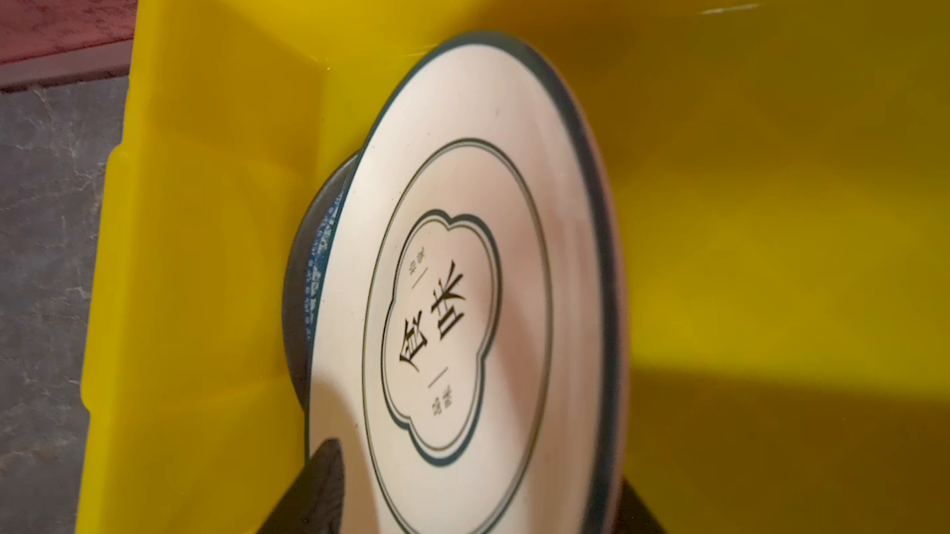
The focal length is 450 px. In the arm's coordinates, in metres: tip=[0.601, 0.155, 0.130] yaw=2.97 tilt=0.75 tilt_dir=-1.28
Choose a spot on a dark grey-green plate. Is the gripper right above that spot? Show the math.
Dark grey-green plate: pixel (302, 267)
Spot straight below the gripper: (466, 460)
Gap right in the image ≈ -0.107 m
Gap up in the image ≈ 0.049 m
Image right, in the arm's axes = (cos(yaw), sin(yaw)) = (cos(2.97), sin(2.97)) = (-0.985, 0.171)
Image up, in the arm's axes = (-sin(yaw), cos(yaw)) = (-0.171, -0.985)
Move = gap right * image right + gap up * image up = -0.107 * (-0.985, 0.171) + 0.049 * (-0.171, -0.985) = (0.097, -0.067) m
Goal = tip + move = (0.601, 0.155) + (0.097, -0.067) = (0.698, 0.088) m
Length of the move = sqrt(0.097^2 + (-0.067)^2) = 0.118 m
Lined up (within 0.02 m)? 0.118 >= 0.02, so no
